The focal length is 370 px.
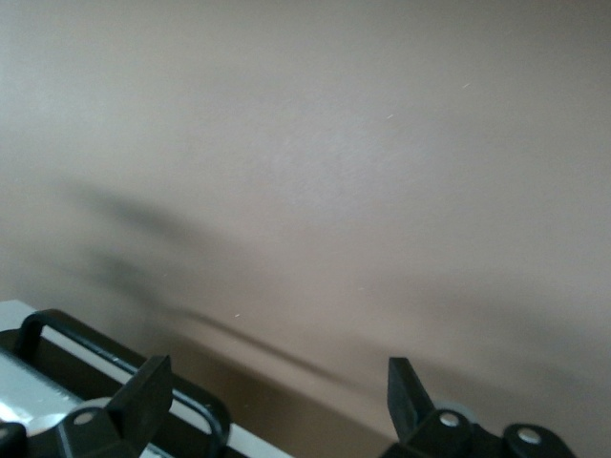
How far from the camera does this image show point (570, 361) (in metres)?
0.276

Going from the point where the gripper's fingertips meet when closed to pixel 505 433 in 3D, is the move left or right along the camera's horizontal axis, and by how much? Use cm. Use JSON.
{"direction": "right", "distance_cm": 6.3}

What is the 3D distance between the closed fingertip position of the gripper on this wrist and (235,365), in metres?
0.227

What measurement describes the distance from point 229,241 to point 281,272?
0.204ft

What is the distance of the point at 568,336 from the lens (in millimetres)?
276

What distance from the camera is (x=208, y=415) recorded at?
20.6 centimetres

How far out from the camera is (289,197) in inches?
13.61

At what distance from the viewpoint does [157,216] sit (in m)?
0.396

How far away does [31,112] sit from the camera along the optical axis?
0.455 m

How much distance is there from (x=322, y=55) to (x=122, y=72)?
232 mm

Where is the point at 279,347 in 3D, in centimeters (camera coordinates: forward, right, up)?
(35.2, -2.7, -11.2)

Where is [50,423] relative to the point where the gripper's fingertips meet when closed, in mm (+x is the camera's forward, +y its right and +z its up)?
(59, -146, -57)

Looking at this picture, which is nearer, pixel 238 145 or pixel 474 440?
pixel 474 440

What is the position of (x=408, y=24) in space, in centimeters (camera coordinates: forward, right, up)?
(30.8, 8.4, 17.4)

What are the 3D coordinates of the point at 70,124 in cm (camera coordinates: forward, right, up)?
(43.4, -28.2, 12.6)

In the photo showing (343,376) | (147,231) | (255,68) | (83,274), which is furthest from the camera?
(83,274)

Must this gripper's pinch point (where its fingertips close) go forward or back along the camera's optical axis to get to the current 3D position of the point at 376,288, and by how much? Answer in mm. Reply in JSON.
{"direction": "forward", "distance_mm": 158}

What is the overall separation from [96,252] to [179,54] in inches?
9.45

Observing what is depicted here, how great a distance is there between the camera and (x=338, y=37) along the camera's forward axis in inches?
12.90

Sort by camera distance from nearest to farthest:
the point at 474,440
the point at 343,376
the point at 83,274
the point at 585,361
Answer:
1. the point at 474,440
2. the point at 585,361
3. the point at 343,376
4. the point at 83,274

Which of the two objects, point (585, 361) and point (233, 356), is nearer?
point (585, 361)

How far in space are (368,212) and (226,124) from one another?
16.6 centimetres

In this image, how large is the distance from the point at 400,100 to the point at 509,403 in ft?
0.855

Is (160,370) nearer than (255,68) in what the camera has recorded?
Yes

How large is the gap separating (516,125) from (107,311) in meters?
0.452

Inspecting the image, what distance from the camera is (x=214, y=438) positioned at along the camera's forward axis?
21.0 centimetres

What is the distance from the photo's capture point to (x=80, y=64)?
0.428m
